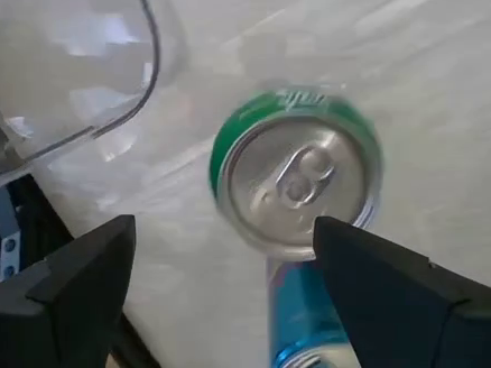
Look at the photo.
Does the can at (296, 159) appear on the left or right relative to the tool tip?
Right.

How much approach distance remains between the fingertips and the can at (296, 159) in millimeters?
20 millimeters.

